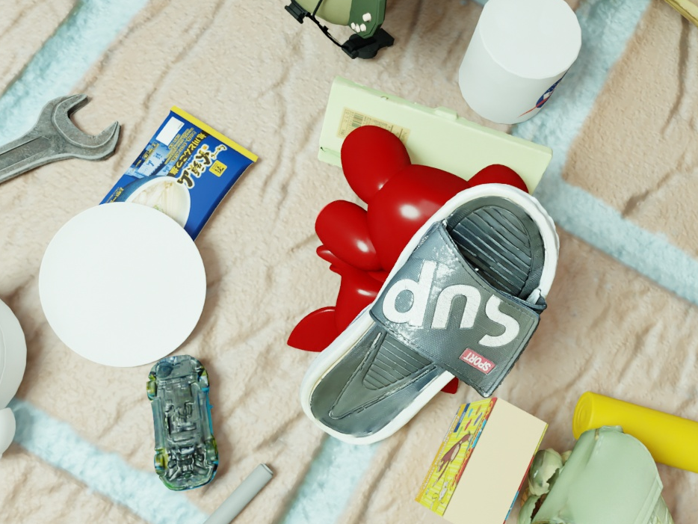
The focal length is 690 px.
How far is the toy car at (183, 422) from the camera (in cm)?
54.8
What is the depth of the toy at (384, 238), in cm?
55.7
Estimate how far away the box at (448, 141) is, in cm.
59.6
